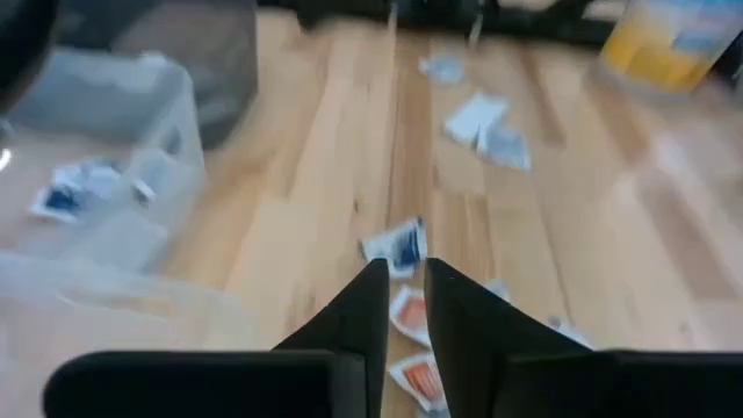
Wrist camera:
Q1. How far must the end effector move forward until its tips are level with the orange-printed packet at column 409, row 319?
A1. About 0.096 meters, forward only.

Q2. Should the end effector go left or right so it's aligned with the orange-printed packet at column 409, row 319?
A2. Right, as far as I can tell.

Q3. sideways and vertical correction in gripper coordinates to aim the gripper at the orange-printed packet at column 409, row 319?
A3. You'd move 0.011 meters to the right and 0.084 meters down.

